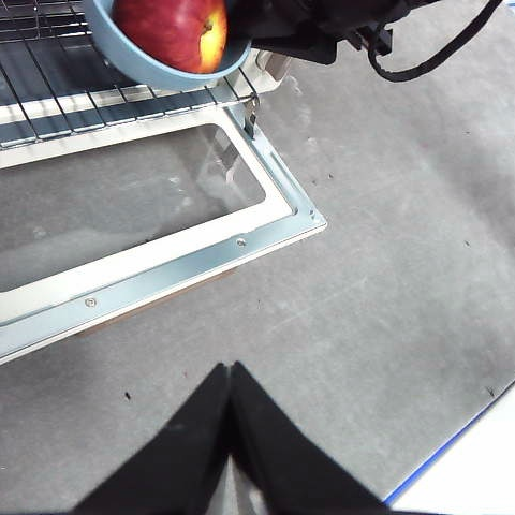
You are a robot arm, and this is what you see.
1. What distance is the bowl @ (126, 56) from the camera at? [millimetres] Digits only.
299
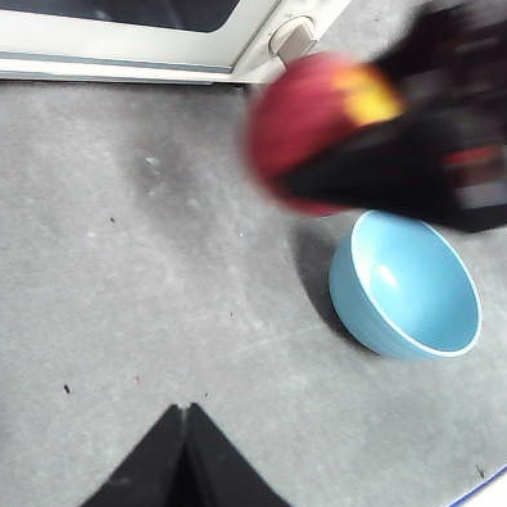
2. What distance is the bowl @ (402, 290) from the camera at? [millimetres] Digits only.
485
